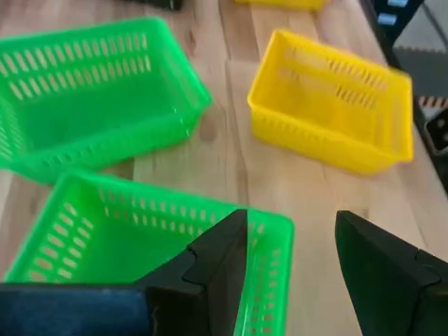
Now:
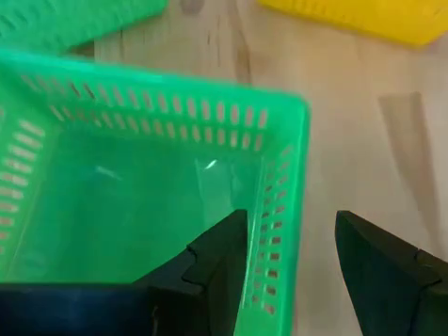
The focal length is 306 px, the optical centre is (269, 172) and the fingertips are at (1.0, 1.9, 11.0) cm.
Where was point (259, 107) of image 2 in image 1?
[258, 220]
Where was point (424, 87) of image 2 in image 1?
[371, 204]
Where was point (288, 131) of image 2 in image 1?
[277, 239]
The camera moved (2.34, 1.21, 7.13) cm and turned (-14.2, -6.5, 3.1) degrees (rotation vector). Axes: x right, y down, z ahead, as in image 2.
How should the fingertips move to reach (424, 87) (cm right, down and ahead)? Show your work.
Match in image 1: (371, 204)
Lens distortion: small, but there's too little parallax to triangulate reliably
Depth by eye ≈ 21.3 cm
Right of the camera = (x − centre x) × depth / focal length = (424 − 269) × 21.3 / 306 = 10.8 cm
Down from the camera = (y − centre y) × depth / focal length = (87 − 172) × 21.3 / 306 = -5.9 cm
From the fingertips = (right, down, depth) − fingertips = (10.8, -5.9, 21.3) − (1.0, 1.9, 11.0) = (9.8, -7.8, 10.3) cm
Between the fingers? no
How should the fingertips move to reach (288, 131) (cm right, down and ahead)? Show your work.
Match in image 1: (277, 239)
Lens distortion: small
With the camera's turn undone = (277, 239) rotated by (14.2, 6.5, -3.1) degrees = (313, 161)
Shift in y = 161 − 131 = 30 px
Pixels from centre = 161 − 172 = -11 px
Depth = (focal length × move down − pixels from centre × move ahead) / shift = (306 × 1.21 − (-11) × 7.13) / 30 = (370.26 − (-78.43)) / 30 = 448.69 / 30 = 15.0 cm
Right of the camera = (x − centre x) × depth / focal length = (288 − 269) × 15.0 / 306 = 0.9 cm
Down from the camera = (y − centre y) × depth / focal length = (131 − 172) × 15.0 / 306 = -2.0 cm
From the fingertips = (right, down, depth) − fingertips = (0.9, -2.0, 15.0) − (1.0, 1.9, 11.0) = (-0.1, -3.9, 4.0) cm
Between the fingers? no
